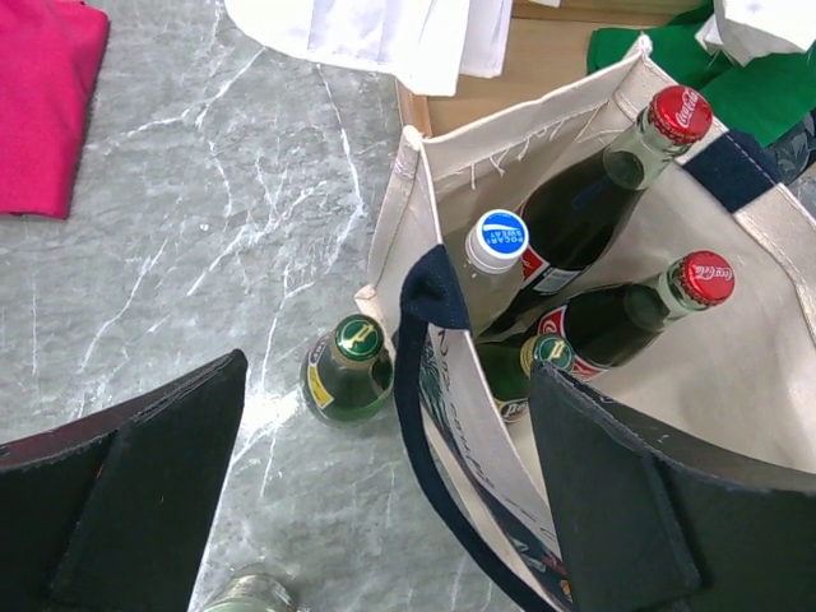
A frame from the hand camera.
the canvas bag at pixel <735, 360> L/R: right
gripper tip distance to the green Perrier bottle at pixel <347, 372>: 137 mm
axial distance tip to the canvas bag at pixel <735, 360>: 93 mm
